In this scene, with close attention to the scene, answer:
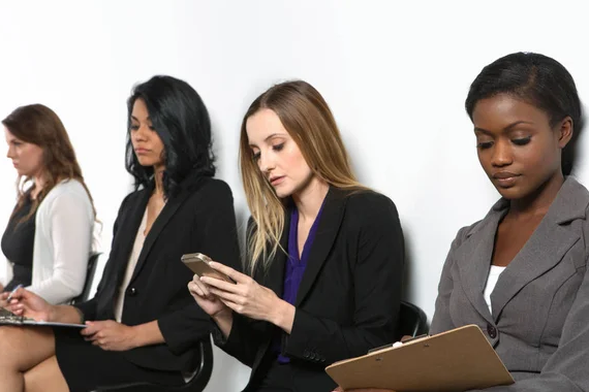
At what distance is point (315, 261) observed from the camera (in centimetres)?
263

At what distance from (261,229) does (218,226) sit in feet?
1.57

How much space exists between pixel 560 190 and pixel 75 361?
1943 millimetres

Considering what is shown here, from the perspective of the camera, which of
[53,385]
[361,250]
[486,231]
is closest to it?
[486,231]

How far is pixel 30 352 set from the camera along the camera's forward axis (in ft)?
10.4

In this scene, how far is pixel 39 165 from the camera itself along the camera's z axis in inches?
164

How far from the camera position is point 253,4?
12.1 ft

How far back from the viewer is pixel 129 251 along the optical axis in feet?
11.4

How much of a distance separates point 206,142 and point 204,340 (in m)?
0.81

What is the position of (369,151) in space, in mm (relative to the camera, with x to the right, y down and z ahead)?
(268, -161, 3069)

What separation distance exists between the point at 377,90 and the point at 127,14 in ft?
5.85

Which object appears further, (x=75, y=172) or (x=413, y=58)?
(x=75, y=172)

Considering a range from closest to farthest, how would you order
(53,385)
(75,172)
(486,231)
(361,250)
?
1. (486,231)
2. (361,250)
3. (53,385)
4. (75,172)

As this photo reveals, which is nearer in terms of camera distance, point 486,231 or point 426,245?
point 486,231

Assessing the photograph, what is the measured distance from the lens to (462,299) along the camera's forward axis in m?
2.16

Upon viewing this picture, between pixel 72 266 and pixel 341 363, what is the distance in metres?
2.26

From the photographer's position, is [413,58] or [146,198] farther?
[146,198]

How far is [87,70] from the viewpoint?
454cm

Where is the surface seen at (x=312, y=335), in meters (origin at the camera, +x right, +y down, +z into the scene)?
(0.05, 0.40, 2.47)

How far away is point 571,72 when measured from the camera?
230 cm

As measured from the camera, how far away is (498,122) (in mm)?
2025

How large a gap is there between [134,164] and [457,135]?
1546 mm

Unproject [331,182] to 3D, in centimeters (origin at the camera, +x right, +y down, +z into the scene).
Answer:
(12, -5, 278)
